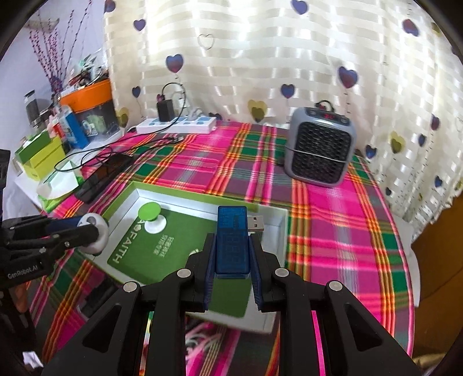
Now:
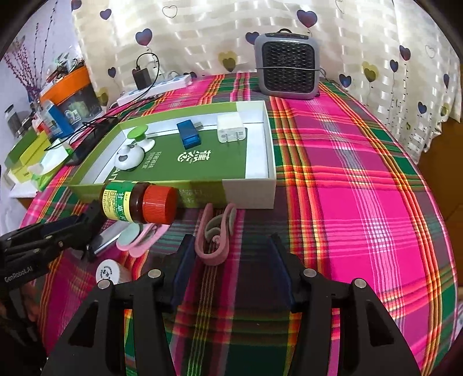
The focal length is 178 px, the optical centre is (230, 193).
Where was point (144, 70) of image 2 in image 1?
[169, 101]
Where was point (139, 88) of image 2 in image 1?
[160, 119]
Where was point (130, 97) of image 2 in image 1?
[150, 128]
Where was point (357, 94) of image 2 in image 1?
[378, 164]
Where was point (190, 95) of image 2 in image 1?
[212, 150]
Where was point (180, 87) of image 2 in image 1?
[203, 132]
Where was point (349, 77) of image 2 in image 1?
[375, 149]
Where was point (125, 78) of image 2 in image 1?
[149, 100]
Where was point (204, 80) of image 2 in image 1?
[229, 127]
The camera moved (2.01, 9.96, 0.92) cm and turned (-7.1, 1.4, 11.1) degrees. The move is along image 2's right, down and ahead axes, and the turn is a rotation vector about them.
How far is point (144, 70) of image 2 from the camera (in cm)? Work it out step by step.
Same point in image 1: (169, 101)
Lens distortion: too large to triangulate
Depth by eye ≈ 40.6 cm
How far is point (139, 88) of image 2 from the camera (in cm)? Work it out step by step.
Same point in image 1: (160, 119)
Lens distortion: too large to triangulate
Depth by eye ≈ 43.9 cm
